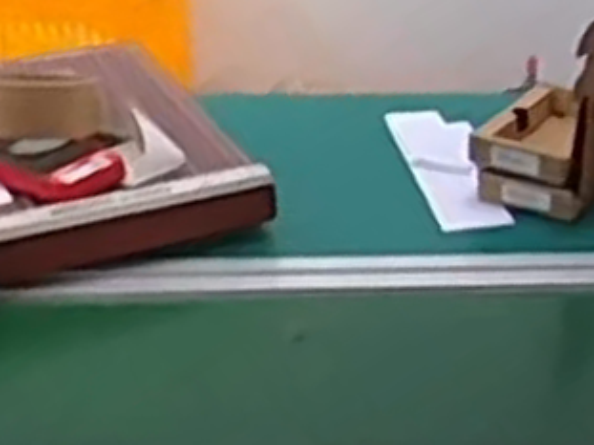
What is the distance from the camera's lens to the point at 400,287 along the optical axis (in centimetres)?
96.3

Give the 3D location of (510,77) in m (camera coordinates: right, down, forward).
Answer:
(0.367, -0.250, 2.385)

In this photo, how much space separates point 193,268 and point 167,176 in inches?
3.20

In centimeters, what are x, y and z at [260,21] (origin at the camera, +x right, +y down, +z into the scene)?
(-6.7, -37.1, 260.3)

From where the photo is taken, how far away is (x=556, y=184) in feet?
3.30

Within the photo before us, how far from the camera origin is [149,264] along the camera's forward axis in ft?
3.18

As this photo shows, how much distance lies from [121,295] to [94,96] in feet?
0.54

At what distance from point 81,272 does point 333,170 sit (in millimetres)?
232

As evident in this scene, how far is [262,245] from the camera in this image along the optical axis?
1.02m

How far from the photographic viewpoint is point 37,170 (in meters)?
1.01

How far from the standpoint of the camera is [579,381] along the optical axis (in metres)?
0.96

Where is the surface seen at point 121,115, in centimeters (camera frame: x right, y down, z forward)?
(-12.6, -7.8, 103.2)

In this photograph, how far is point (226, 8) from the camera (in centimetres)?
262.6

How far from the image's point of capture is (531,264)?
3.260 feet

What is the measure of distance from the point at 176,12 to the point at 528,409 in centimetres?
114.2

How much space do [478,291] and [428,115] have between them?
27.0cm

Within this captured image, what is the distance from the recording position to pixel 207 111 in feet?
3.72

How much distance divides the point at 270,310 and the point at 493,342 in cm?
15.7
